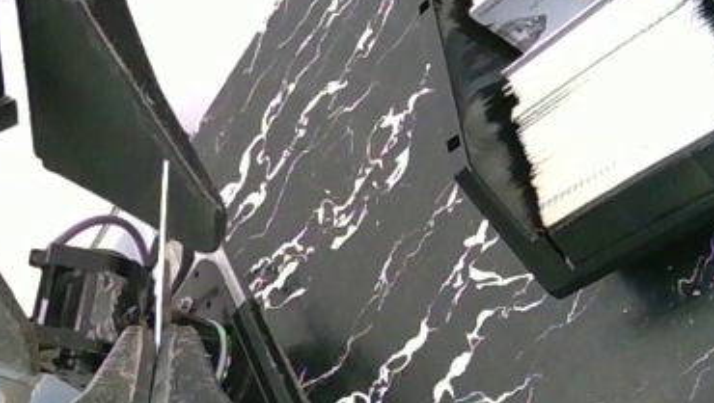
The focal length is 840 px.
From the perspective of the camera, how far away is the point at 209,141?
734 millimetres

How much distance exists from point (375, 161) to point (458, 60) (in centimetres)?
13.3

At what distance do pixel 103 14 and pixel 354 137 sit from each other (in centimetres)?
36.6

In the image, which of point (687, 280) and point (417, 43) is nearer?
point (687, 280)

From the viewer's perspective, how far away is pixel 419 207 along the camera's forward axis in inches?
19.38

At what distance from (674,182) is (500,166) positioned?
7.2cm

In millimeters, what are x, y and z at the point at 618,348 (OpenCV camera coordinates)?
(105, 61, 366)

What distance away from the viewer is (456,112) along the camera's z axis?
0.38 metres

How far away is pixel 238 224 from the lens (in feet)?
2.10

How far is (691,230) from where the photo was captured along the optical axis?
1.097 ft

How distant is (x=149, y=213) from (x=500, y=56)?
26.9 centimetres

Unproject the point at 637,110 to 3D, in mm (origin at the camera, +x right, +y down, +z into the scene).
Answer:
(106, -35, 351)

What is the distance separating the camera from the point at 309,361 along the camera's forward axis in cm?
51.1

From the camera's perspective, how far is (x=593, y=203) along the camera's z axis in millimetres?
348

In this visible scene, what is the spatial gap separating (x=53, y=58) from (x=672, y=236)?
0.777ft

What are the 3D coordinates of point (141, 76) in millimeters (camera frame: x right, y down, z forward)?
(-54, -32, 206)

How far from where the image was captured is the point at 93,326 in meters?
0.48

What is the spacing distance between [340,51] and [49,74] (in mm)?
419

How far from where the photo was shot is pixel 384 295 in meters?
0.48
